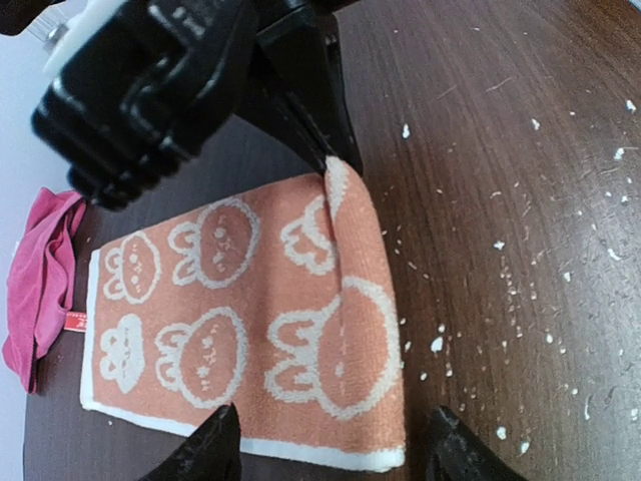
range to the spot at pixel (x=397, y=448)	9.0 centimeters
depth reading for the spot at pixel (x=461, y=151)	14.1 centimeters
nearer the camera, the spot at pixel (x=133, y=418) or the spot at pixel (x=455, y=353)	the spot at pixel (x=455, y=353)
